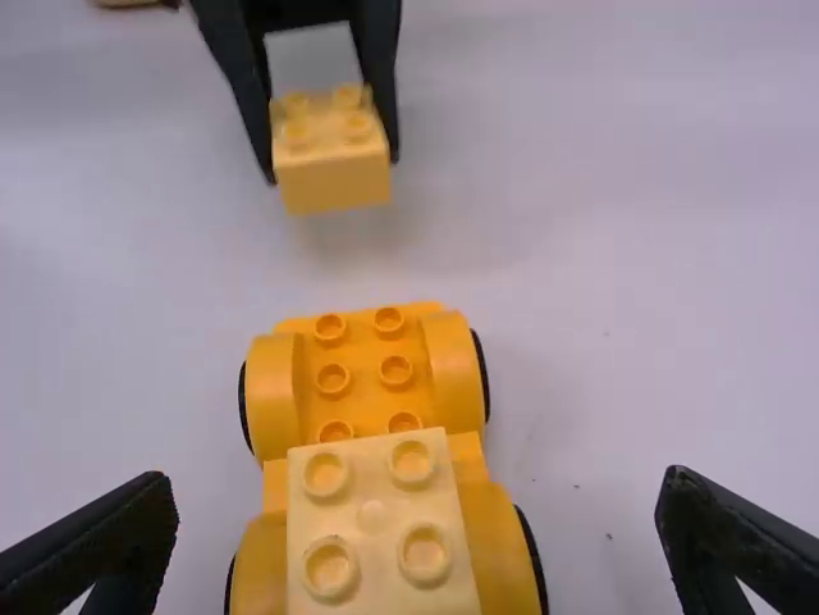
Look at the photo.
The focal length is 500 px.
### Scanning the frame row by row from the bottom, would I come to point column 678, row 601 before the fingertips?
Yes.

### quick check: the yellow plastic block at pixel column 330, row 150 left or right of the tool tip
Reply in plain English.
Relative to my fingers, the yellow plastic block at pixel column 330, row 150 is on my left.

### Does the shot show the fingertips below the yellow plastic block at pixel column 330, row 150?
Yes.

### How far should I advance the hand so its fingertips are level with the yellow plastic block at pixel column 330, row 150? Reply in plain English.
The forward offset of the yellow plastic block at pixel column 330, row 150 from the gripper's fingertips along the approach axis is 7.9 cm.

